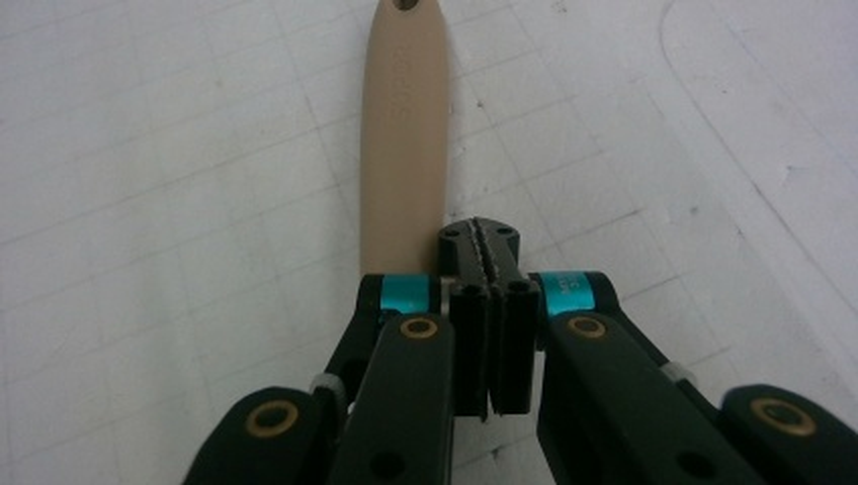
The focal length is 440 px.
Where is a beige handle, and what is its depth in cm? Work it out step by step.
Position in the image: (405, 89)
Endpoints: (363, 135), (446, 137)
Apparent size = √((446 − 363)² + (137 − 135)²) = 83 px
True size ≈ 2.2 cm
Distance = focal length × true size / apparent size = 440 × 2.2 / 83 = 11.7 cm
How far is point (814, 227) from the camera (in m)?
0.111
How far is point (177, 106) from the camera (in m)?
0.135
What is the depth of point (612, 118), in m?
0.124
